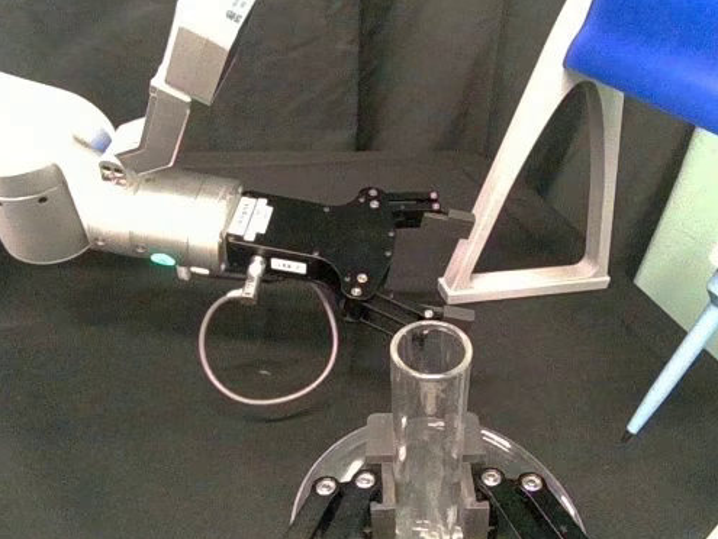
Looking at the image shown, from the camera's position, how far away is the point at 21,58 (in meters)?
0.674

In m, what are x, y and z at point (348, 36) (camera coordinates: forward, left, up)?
(0.700, 0.012, 0.291)

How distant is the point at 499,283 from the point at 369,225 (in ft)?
0.680

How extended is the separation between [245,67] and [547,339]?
49.2cm

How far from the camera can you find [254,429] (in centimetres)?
36.7

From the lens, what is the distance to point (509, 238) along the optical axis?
0.607 m

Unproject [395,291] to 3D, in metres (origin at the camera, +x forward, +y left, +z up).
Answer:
(0.513, -0.033, -0.020)

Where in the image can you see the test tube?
(432, 402)

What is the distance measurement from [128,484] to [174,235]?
142 mm

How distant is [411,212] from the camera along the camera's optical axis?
0.369m

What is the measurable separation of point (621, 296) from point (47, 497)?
0.476 metres

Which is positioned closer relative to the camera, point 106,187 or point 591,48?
point 106,187

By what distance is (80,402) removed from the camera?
1.236 ft

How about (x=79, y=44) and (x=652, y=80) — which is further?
(x=79, y=44)

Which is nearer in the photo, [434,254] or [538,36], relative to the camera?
[434,254]

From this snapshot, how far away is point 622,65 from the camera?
346 mm

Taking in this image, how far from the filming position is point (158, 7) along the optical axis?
658 millimetres

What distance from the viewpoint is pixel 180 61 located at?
237mm
